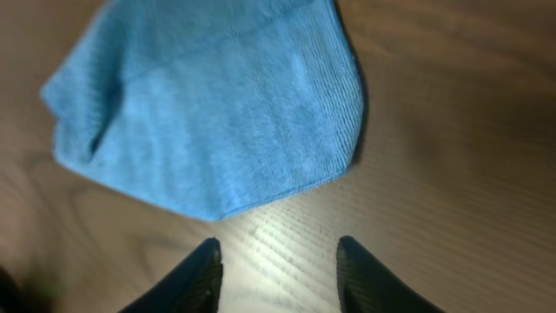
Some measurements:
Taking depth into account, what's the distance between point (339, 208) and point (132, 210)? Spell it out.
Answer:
Twenty centimetres.
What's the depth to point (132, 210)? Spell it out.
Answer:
Twenty-seven centimetres.
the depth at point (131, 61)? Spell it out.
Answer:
Twenty-five centimetres.
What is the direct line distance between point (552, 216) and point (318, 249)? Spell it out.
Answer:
Thirteen centimetres.
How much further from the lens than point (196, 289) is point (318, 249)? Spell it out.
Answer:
Thirteen centimetres.
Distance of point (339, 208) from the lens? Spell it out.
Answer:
Nineteen centimetres.
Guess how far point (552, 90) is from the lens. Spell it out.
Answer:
Fourteen centimetres.
